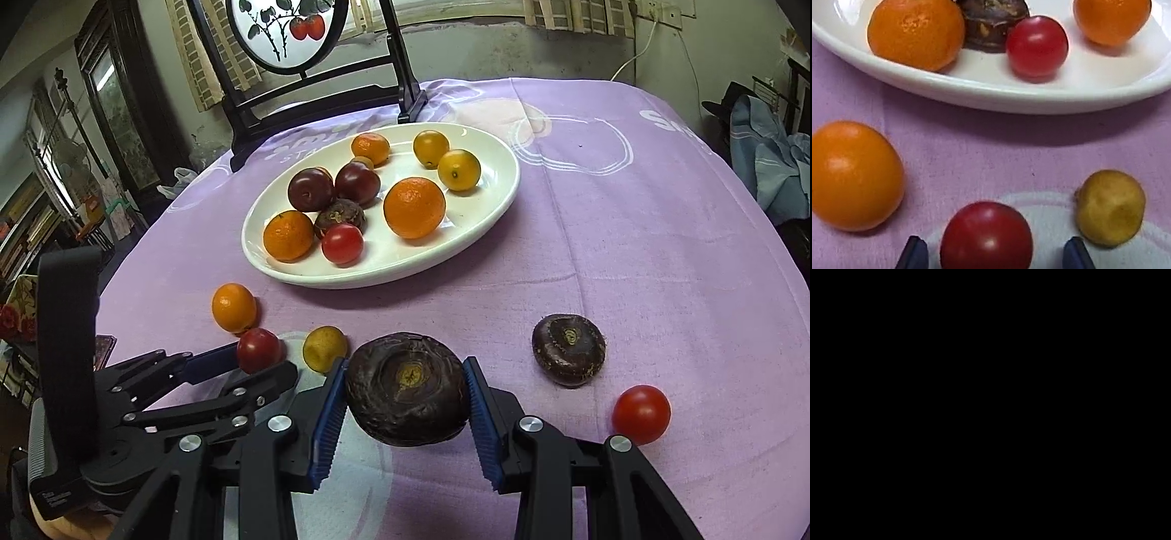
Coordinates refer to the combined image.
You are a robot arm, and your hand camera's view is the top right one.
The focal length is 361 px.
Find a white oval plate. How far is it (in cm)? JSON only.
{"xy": [1168, 71], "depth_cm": 14.8}
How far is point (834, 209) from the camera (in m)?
0.107
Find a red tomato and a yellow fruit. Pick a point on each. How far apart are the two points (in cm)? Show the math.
Red tomato: at (987, 250), depth ≈ 10.2 cm
Yellow fruit: at (1110, 207), depth ≈ 11.9 cm
Gap in the image plane ≈ 4.3 cm
Depth gap = 11.9 - 10.2 = 1.7 cm
Distance = sqrt(gap in the image plane^2 + depth gap^2) = sqrt(4.3^2 + 1.7^2) = 4.6 cm
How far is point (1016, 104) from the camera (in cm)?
13.1
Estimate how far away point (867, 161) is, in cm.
10.9
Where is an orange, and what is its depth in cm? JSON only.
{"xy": [850, 174], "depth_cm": 10.6}
